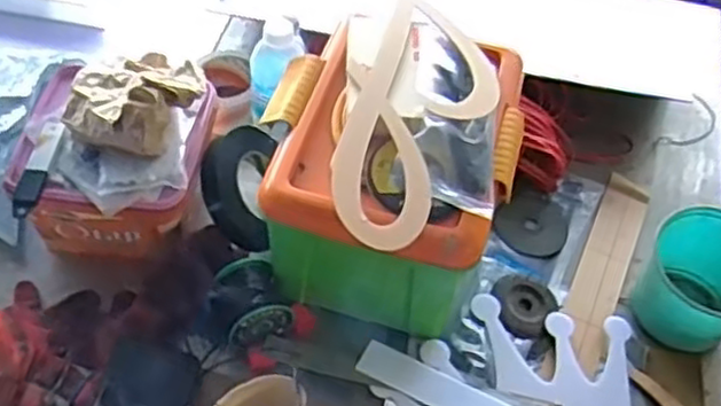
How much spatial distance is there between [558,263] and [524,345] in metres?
0.12

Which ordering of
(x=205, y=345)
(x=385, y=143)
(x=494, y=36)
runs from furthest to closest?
(x=494, y=36) → (x=205, y=345) → (x=385, y=143)

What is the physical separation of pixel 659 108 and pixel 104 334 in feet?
2.42

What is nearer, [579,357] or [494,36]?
[579,357]

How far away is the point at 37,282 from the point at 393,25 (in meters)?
0.48

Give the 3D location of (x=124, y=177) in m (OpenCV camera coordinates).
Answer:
(-0.238, -0.026, 0.794)

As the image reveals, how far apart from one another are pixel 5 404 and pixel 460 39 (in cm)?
57.8

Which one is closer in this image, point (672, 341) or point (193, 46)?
point (672, 341)

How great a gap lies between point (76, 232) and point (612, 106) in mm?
681

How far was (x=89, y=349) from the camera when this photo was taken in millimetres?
798

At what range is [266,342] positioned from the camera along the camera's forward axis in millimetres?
789

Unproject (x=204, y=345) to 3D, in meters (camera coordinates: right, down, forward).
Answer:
(-0.161, 0.147, 0.814)

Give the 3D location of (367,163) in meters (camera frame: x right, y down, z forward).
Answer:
(0.006, -0.037, 0.733)

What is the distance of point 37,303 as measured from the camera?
2.742 feet

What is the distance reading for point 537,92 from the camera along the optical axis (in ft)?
3.43

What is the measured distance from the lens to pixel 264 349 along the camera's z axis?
0.79m

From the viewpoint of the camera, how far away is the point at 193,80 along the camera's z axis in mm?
836

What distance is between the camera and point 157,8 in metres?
1.15

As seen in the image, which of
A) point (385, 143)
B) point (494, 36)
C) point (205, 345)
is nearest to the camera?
point (385, 143)

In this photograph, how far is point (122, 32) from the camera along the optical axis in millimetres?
1118

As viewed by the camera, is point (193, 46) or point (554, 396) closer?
point (554, 396)

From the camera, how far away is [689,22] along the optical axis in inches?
45.89

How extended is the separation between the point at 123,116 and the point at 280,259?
0.693 ft
